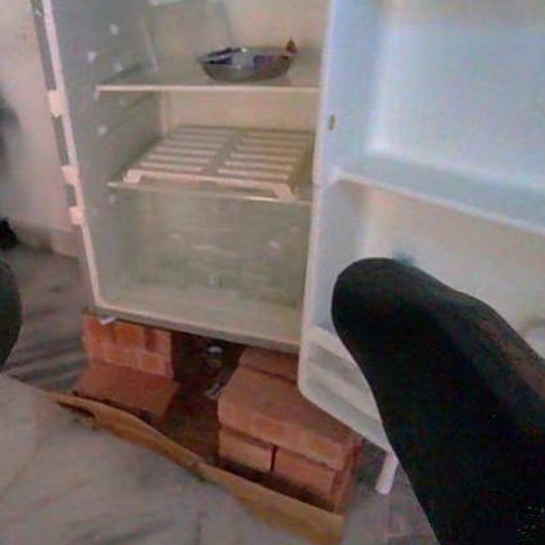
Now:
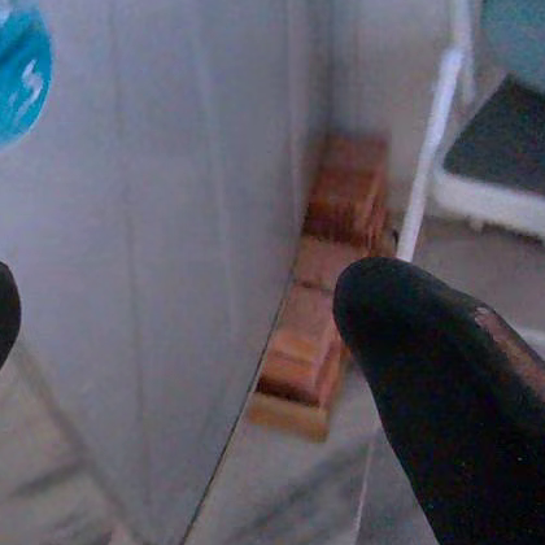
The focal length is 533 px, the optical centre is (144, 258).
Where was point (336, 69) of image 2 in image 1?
hidden
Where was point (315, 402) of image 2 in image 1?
[329, 506]
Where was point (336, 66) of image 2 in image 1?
hidden
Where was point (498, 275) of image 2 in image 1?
hidden
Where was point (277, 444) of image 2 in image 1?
[290, 544]
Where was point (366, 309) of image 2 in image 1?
on the gripper
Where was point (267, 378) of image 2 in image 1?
[286, 477]
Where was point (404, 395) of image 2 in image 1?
on the gripper
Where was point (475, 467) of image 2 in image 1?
on the gripper
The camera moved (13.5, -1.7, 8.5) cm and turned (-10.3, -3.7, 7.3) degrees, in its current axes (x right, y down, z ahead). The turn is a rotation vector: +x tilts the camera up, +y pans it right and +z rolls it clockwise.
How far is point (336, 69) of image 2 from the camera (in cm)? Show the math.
Same point in image 1: hidden, so can't triangulate
Depth by eye ~ 90.8 cm
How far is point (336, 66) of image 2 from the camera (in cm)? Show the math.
Same point in image 1: hidden, so can't triangulate
Depth by eye ~ 90.6 cm
